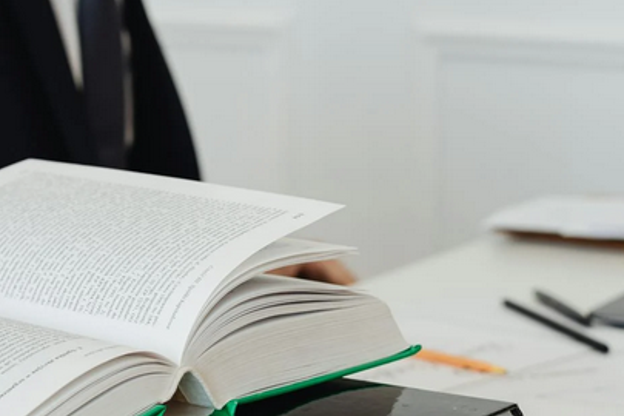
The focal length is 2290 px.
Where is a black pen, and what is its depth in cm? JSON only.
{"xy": [556, 327], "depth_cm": 220.3}
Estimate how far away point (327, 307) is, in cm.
164.0
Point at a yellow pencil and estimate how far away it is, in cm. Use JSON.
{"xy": [459, 362], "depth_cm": 205.9}
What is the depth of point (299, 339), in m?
1.610
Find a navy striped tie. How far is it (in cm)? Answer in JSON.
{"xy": [99, 31], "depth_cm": 255.2}
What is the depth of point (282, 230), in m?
1.587
